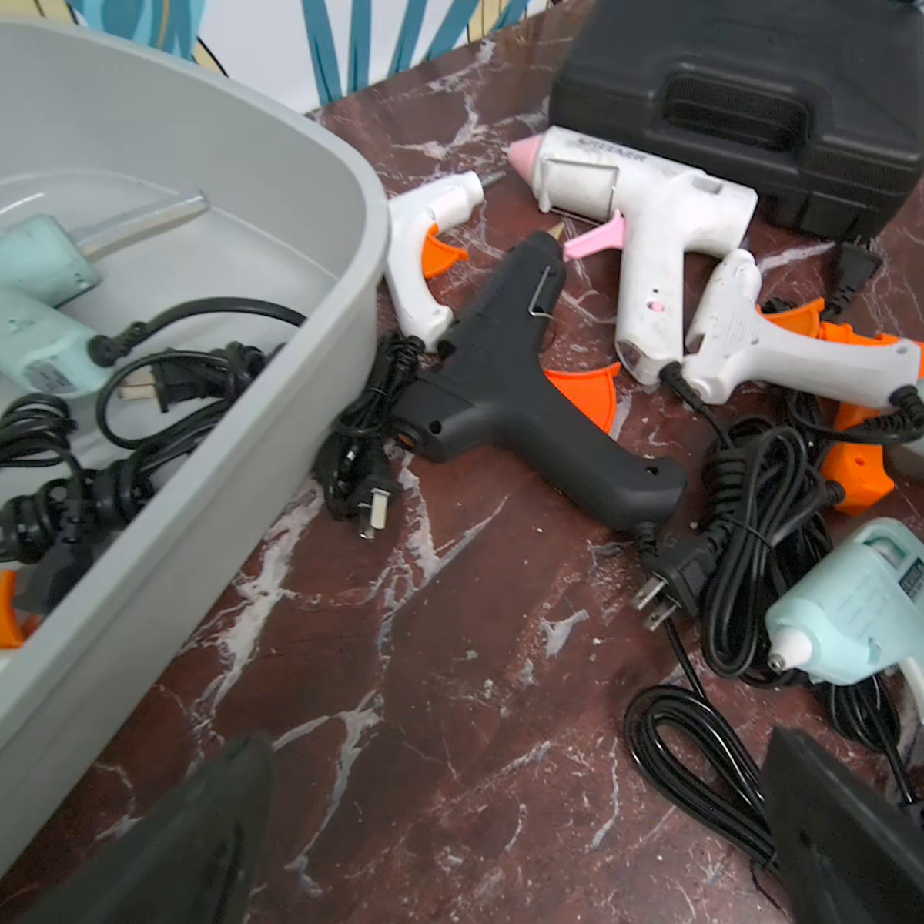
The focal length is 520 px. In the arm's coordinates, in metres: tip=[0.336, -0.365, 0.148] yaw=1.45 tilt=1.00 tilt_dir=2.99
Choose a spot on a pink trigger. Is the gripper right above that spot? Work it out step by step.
Pink trigger: pixel (603, 239)
Going straight down, the gripper lands at: (500, 768)
Gap right in the image ~ 0.057 m
Gap up in the image ~ 0.266 m
Image right, in the arm's axes = (cos(yaw), sin(yaw)) = (cos(1.45), sin(1.45)) = (0.121, 0.993)
Image up, in the arm's axes = (-sin(yaw), cos(yaw)) = (-0.993, 0.121)
Move = gap right * image right + gap up * image up = 0.057 * (0.121, 0.993) + 0.266 * (-0.993, 0.121) = (-0.257, 0.089) m
Target = tip + move = (0.336, -0.365) + (-0.257, 0.089) = (0.079, -0.276) m
Distance to move = sqrt((-0.257)**2 + 0.089**2) = 0.272 m
Lined up (within 0.02 m)? 0.272 >= 0.02, so no
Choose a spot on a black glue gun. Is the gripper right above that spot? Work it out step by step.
Black glue gun: pixel (490, 399)
Going straight down, the gripper lands at: (500, 768)
Gap right in the image ~ -0.009 m
Gap up in the image ~ 0.145 m
Image right, in the arm's axes = (cos(yaw), sin(yaw)) = (cos(1.45), sin(1.45)) = (0.121, 0.993)
Image up, in the arm's axes = (-sin(yaw), cos(yaw)) = (-0.993, 0.121)
Move = gap right * image right + gap up * image up = -0.009 * (0.121, 0.993) + 0.145 * (-0.993, 0.121) = (-0.145, 0.009) m
Target = tip + move = (0.336, -0.365) + (-0.145, 0.009) = (0.191, -0.356) m
Distance to move = sqrt((-0.145)**2 + 0.009**2) = 0.145 m
Lined up (within 0.02 m)? 0.145 >= 0.02, so no
